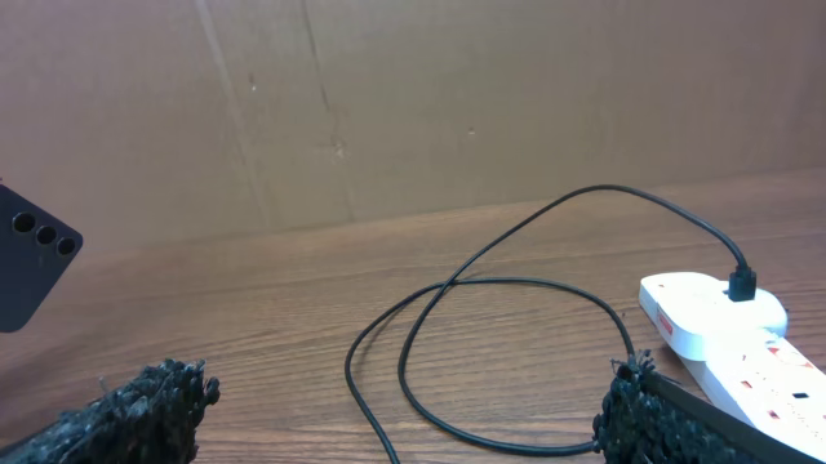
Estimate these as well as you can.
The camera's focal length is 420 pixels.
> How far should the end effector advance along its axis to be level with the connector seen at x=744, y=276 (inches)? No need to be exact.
About 6in
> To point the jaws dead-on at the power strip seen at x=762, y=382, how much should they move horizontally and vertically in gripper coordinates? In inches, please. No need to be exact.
Right: 9in; down: 5in
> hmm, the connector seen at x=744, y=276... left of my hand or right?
Right
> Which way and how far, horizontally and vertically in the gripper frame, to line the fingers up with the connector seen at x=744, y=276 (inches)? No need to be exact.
Right: 8in; down: 3in
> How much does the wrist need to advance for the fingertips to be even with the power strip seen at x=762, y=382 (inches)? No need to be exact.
About 5in
